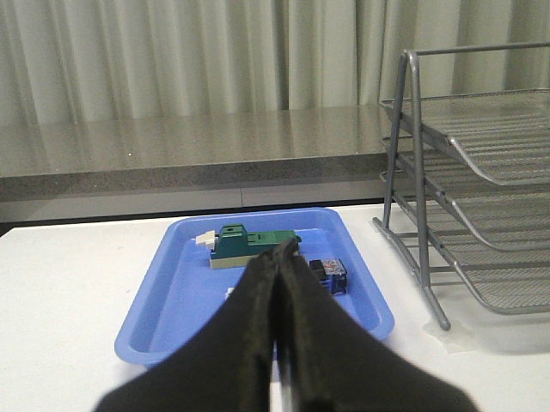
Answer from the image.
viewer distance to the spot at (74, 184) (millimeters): 732
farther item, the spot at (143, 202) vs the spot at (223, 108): spot at (223, 108)
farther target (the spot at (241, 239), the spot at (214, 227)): spot at (214, 227)
